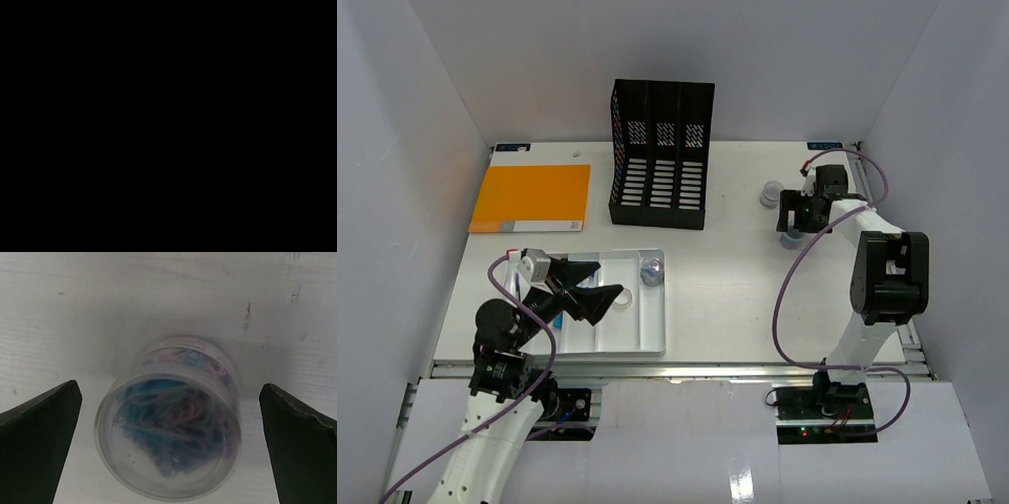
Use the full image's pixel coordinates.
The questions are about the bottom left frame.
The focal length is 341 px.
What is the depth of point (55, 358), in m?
0.191
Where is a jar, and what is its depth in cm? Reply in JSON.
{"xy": [168, 437], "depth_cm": 13.8}
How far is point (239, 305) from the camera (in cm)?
16.8
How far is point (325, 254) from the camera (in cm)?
15.6
